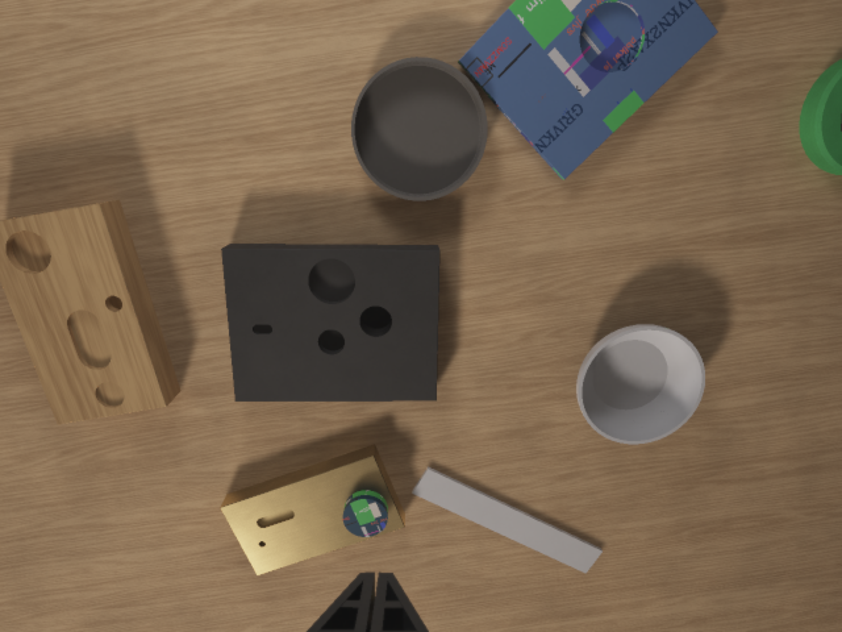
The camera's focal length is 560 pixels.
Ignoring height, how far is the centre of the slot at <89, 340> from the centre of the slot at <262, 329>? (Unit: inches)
5.2

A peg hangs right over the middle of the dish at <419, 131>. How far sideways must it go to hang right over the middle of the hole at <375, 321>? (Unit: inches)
5.8

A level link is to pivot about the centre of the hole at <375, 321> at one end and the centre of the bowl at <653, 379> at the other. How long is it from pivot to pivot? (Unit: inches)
8.8

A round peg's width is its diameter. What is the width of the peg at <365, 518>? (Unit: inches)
1.5

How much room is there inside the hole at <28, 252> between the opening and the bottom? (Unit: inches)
0.3

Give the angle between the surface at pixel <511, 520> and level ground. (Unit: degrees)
0

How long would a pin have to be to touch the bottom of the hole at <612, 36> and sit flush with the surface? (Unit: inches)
0.2

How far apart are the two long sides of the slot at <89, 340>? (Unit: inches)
1.0

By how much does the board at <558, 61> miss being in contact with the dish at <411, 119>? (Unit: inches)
0.2

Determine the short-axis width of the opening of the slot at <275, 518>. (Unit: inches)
0.4

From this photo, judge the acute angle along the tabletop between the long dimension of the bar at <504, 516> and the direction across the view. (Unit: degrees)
29

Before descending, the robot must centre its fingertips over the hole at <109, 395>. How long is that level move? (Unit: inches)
9.5

